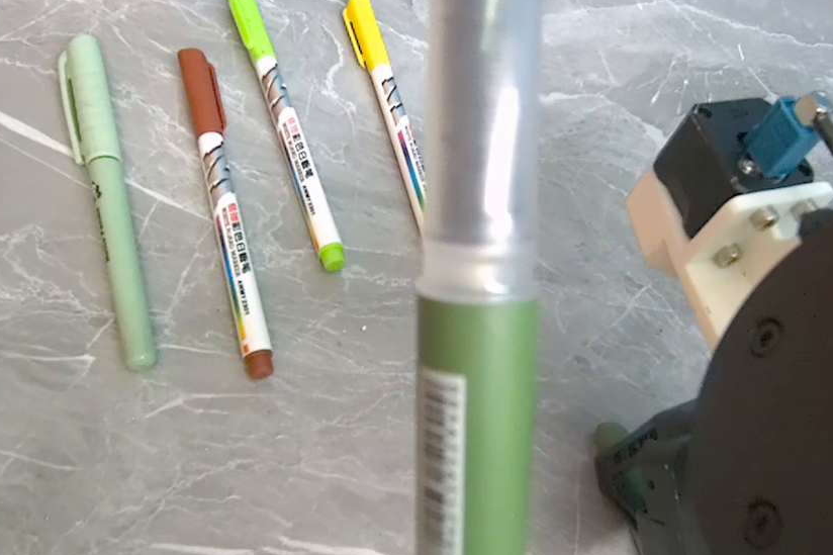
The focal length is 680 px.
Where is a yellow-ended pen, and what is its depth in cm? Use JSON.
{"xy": [363, 29], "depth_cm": 33.1}
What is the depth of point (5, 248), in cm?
24.6
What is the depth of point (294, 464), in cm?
24.5
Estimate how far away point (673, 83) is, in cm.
39.3
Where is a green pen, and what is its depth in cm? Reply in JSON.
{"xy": [80, 68], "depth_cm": 27.4}
